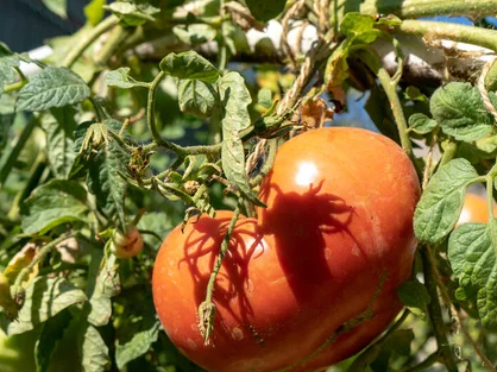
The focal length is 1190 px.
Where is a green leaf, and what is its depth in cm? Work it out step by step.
Position in the image: (233, 131)
Opposite edges: (231, 71), (244, 195)
Size in the image = sqrt((244 - 231)**2 + (195 - 71)**2) = 125 px
Actual size ~ 4.6 cm
Depth = focal length * actual size / size in the image = 1190 * 4.6 / 125 = 43.8 cm
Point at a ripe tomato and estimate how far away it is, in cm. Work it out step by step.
Position in the image: (297, 260)
Opposite edges: (186, 353), (411, 165)
Size in the image = sqrt((411 - 186)**2 + (353 - 165)**2) = 293 px
Actual size ~ 11.5 cm
Depth = focal length * actual size / size in the image = 1190 * 11.5 / 293 = 46.7 cm
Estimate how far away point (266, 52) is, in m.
0.641
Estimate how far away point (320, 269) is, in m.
0.456
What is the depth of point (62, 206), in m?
0.579
